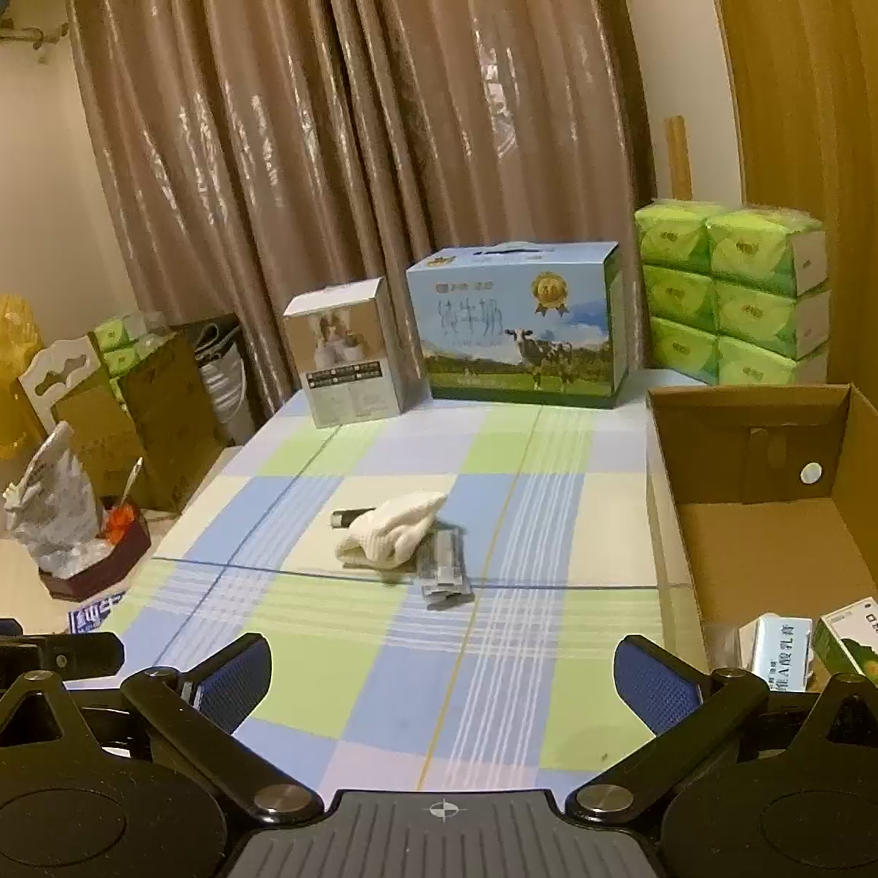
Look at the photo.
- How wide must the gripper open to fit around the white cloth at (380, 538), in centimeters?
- 6.0 cm.
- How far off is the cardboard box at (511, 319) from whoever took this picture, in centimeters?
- 69.3 cm.
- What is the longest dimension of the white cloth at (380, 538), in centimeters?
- 11.4 cm.
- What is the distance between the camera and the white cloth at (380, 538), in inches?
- 19.9 in.
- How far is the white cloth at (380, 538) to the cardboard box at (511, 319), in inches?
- 14.4 in.
